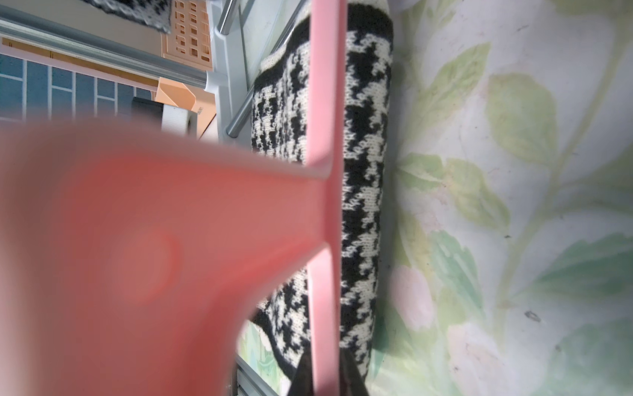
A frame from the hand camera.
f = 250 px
Let me know whether the point at (294,37) is farther from the camera than 10 inches.
Answer: No
Let me know whether the point at (365,392) is farther from the camera than 1 inch.
Answer: Yes
Let me know whether the point at (39,104) is farther from the camera than 59 inches.
Answer: No
